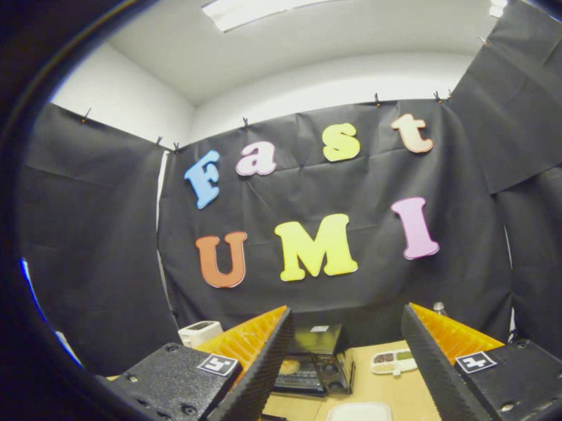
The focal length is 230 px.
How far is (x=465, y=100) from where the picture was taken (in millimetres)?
743

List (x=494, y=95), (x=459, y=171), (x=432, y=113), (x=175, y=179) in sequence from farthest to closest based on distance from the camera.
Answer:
1. (x=175, y=179)
2. (x=432, y=113)
3. (x=459, y=171)
4. (x=494, y=95)

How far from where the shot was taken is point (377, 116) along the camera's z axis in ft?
3.601

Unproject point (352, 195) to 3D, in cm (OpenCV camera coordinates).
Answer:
(33.7, -8.6, 100.9)

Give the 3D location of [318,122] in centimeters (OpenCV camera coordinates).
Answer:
(18.8, -59.1, 118.6)

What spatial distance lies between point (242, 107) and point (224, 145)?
518mm

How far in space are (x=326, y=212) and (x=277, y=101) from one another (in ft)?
3.528

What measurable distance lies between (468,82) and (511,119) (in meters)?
0.418

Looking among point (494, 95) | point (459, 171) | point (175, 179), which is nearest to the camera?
point (494, 95)

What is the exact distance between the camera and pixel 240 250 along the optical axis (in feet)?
3.606

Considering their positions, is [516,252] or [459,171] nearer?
[516,252]

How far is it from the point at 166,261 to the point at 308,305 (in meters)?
0.896

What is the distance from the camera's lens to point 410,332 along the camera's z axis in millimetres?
105

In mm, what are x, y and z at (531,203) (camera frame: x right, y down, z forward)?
(949, -57, 423)

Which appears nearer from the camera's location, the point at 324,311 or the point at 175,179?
the point at 324,311

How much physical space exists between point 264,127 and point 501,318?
180.3 cm

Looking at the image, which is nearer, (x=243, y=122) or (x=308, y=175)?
(x=308, y=175)

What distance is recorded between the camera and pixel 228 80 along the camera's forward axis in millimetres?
1734

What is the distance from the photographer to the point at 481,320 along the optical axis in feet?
1.851

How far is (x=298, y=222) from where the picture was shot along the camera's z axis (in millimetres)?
1056

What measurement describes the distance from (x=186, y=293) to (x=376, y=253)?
1064mm

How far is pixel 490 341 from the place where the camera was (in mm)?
49

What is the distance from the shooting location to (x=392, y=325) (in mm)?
742
